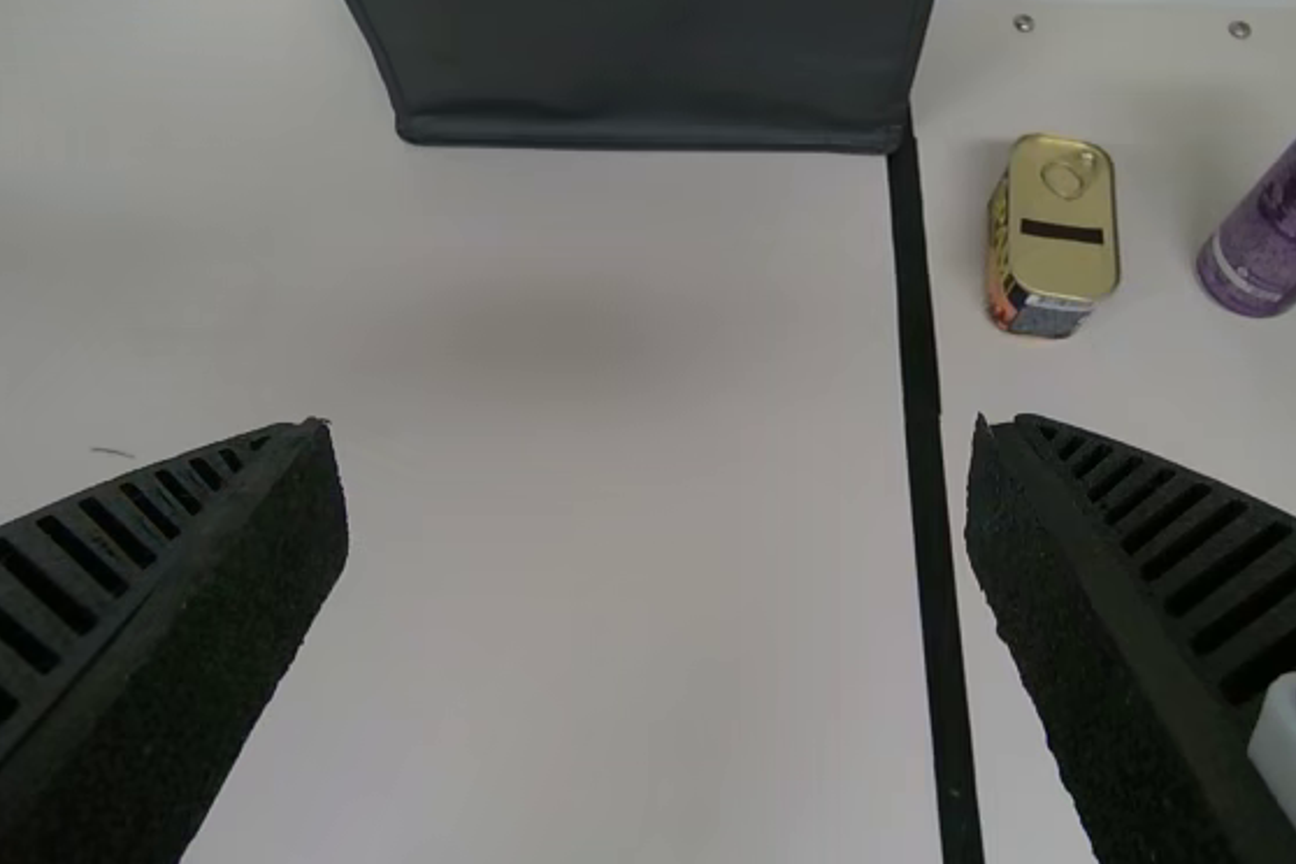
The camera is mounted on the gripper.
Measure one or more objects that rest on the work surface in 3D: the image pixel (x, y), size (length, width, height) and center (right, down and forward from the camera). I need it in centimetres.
gold rectangular can: [1053, 261], [10.1, 6.1, 4.9], [20.8, -9.8, 46.5] cm

